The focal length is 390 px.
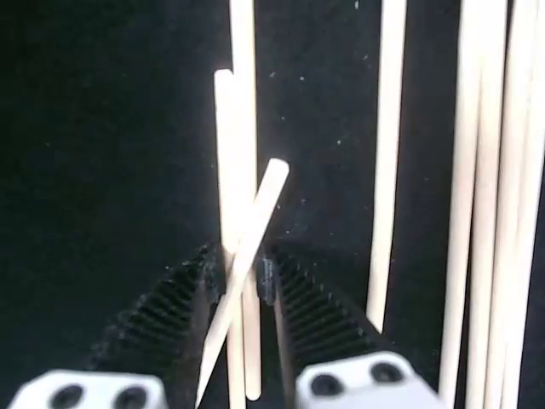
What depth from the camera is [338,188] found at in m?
0.120

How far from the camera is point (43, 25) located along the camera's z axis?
10.1 cm

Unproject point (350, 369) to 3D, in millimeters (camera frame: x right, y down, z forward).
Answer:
(16, 34, 77)

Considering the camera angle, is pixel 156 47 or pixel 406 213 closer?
pixel 156 47

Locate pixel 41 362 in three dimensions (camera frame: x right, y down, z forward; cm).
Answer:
(-8.2, 6.0, 14.1)

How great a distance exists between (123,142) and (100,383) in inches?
2.58

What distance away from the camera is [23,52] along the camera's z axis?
10.3 centimetres

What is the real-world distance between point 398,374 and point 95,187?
0.096m

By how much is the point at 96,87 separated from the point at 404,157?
0.300 ft

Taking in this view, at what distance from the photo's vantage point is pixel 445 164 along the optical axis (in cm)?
11.9

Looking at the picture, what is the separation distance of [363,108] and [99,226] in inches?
3.48

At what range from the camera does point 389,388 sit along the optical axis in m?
0.073

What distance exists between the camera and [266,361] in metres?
0.144

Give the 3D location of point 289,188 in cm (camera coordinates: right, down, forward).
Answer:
(0.7, -0.3, 12.0)

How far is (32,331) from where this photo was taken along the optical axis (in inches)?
5.33

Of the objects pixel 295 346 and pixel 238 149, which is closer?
pixel 295 346

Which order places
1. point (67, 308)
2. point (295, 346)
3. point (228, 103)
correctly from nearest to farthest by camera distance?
1. point (295, 346)
2. point (228, 103)
3. point (67, 308)

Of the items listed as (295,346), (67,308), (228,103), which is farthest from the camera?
(67,308)

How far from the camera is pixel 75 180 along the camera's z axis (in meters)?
0.116

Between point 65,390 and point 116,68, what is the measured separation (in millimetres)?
79

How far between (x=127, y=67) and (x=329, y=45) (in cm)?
5.5

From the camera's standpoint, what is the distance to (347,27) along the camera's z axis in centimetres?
10.4
